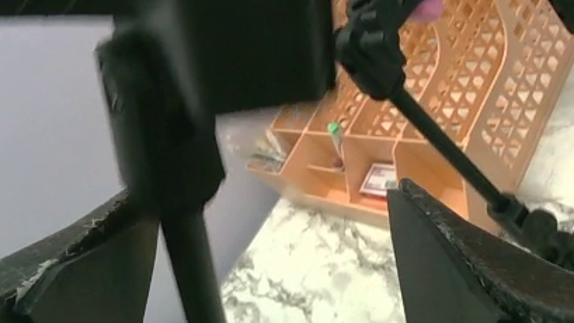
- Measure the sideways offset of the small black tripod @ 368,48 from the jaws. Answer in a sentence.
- The lateral move that lines the hand up with the small black tripod @ 368,48 is 4.0 centimetres right.
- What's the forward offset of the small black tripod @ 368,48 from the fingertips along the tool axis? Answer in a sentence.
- Moving straight along its axis, the tool tip reaches the level of the small black tripod @ 368,48 after 10.3 centimetres.
